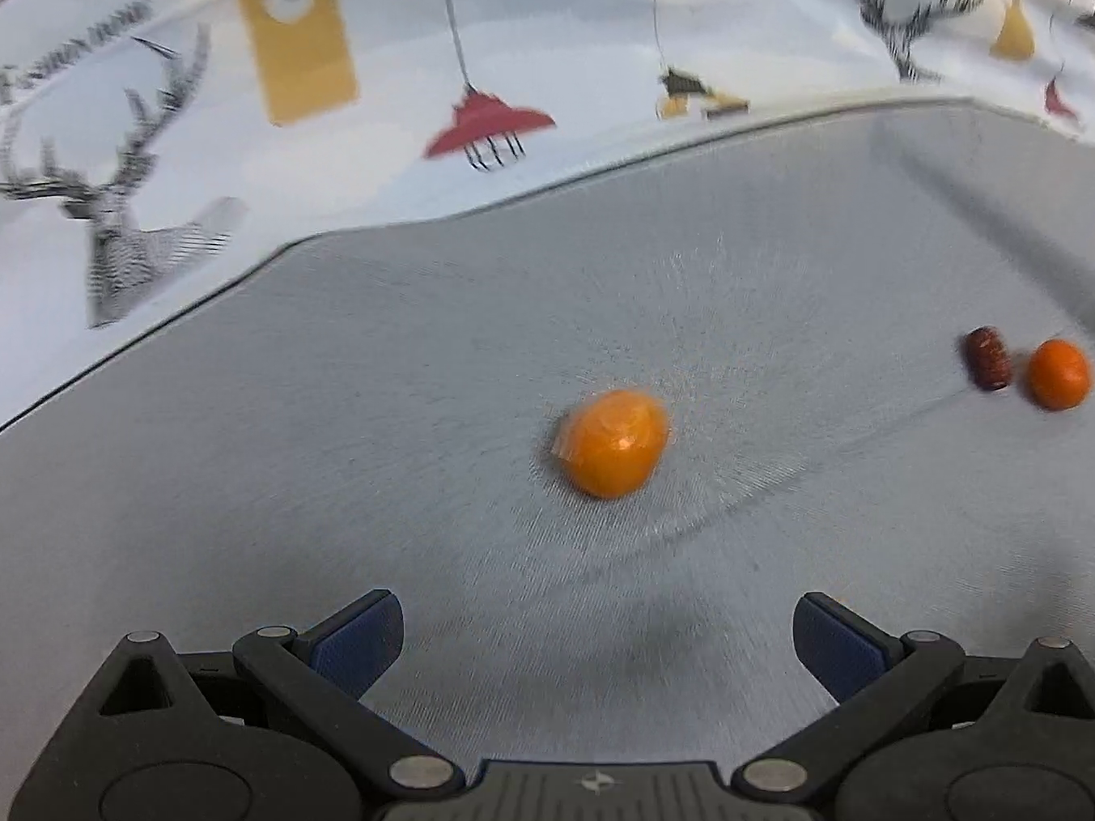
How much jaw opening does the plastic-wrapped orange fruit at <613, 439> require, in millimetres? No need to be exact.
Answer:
40 millimeters
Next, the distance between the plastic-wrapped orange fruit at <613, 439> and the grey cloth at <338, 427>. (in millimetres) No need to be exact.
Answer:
114 millimeters
